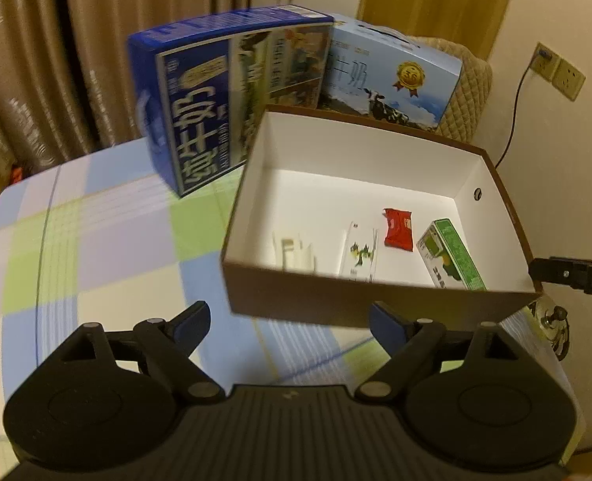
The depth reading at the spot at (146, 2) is 77.3 cm.
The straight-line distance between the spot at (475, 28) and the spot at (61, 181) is 102.9 cm.
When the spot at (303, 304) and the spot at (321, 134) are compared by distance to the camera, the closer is the spot at (303, 304).
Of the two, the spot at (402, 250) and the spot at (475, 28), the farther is the spot at (475, 28).
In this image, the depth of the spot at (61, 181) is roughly 38.5 cm.
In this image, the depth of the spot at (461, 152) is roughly 38.1 cm.
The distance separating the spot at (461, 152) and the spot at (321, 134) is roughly 21.8 cm.
